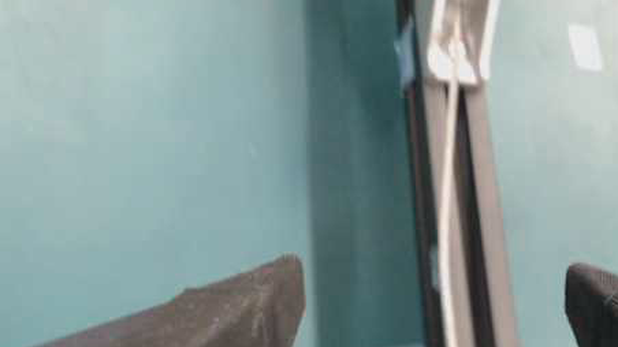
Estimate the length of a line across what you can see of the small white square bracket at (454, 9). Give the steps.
Real span ≈ 2.1 cm
Opposite edges: (426, 5), (496, 17)
Apparent span = √((496 − 426)² + (17 − 5)²) = 71 px
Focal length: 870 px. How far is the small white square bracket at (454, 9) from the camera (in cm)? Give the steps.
Depth = focal length × real span / apparent span = 870 × 2.1 / 71 = 25.7 cm
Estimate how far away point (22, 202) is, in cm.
24.3
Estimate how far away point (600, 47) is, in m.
0.336
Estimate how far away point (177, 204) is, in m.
0.257
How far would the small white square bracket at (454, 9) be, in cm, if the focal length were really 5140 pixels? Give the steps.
Depth = focal length × real span / apparent span = 5140 × 2.1 / 71 = 152.0 cm
